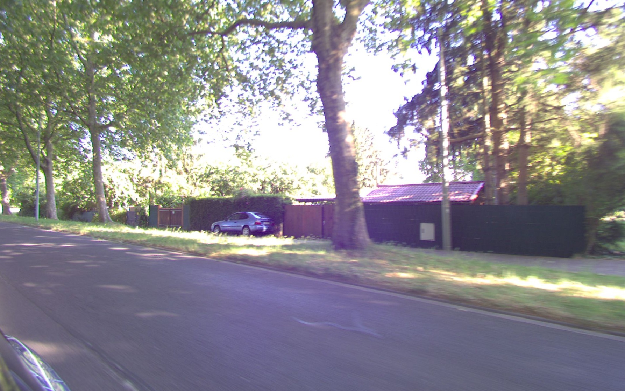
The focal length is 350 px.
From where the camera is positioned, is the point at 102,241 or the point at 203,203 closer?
the point at 102,241

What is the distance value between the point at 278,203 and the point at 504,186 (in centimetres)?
1161

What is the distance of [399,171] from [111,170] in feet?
91.8

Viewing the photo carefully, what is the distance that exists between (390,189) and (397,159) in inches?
211

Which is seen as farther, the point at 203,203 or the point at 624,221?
the point at 203,203

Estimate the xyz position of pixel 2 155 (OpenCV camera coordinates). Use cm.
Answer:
(-3032, -384, 3433)

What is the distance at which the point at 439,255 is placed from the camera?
11.0 metres

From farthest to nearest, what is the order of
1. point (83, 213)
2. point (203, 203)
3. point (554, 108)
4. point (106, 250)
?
1. point (83, 213)
2. point (203, 203)
3. point (554, 108)
4. point (106, 250)

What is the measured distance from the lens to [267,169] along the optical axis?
25956 millimetres

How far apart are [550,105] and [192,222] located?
73.3ft

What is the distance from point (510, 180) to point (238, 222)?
13.5 meters

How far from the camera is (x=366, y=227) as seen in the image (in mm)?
8895

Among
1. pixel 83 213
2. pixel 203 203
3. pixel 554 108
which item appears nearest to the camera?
pixel 554 108

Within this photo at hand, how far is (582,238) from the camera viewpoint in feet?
35.3

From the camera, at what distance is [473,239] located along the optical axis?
12.9 meters

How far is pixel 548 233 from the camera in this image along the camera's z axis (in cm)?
1134

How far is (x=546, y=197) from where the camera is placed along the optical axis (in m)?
13.8

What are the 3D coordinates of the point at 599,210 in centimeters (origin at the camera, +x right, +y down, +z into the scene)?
(866, 45, 1045)

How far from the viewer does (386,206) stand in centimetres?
1539

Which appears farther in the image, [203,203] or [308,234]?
[203,203]

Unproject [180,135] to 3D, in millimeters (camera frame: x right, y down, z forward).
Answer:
(-7463, -3326, 19806)

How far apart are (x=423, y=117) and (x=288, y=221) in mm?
9438

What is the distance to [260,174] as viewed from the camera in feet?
82.3
